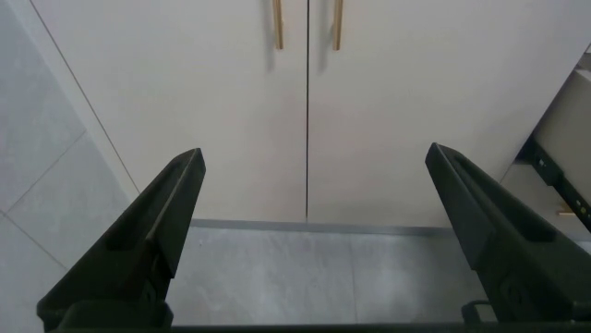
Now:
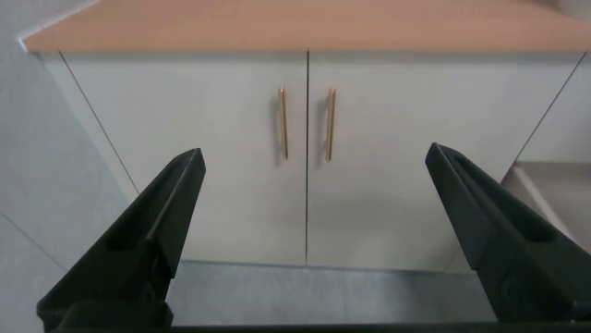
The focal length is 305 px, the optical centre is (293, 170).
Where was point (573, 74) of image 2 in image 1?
out of view
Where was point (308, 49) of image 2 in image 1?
out of view
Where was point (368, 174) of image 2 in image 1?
[386, 81]
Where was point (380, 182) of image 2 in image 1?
[401, 94]
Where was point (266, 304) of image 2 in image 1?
[259, 271]
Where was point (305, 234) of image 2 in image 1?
[305, 178]
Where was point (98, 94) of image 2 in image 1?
out of view
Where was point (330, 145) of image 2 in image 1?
[338, 24]
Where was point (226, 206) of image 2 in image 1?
[208, 138]
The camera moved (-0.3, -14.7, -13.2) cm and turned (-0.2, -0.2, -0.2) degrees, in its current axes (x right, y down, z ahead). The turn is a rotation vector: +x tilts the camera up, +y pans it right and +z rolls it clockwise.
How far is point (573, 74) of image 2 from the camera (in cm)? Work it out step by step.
In image 1: out of view, so can't triangulate
Depth by eye ~ 43.2 cm
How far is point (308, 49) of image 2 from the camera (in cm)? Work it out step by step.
In image 1: out of view, so can't triangulate
Depth by eye ~ 42.2 cm
